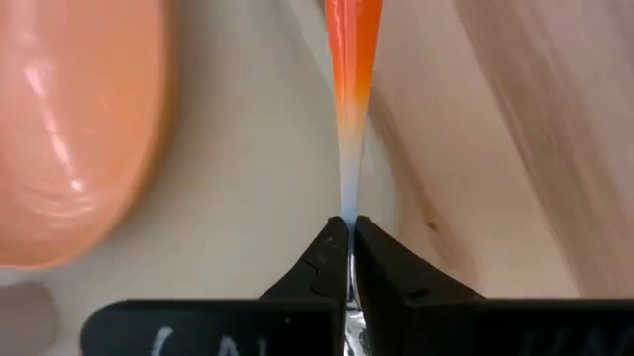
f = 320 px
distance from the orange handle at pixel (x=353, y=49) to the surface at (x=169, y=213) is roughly 15.7 centimetres
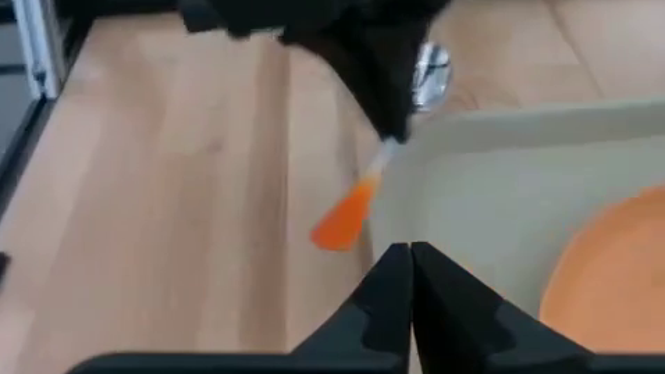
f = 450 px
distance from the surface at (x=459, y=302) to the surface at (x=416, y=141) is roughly 22.4 centimetres
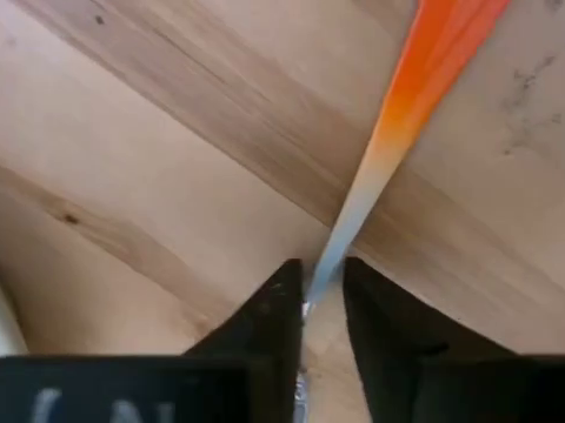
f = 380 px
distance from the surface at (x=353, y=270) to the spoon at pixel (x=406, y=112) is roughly 4.1 centimetres
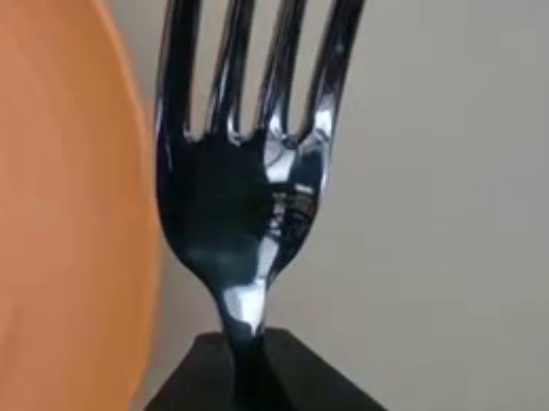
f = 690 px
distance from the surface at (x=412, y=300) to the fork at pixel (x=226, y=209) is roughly 9.2 centimetres
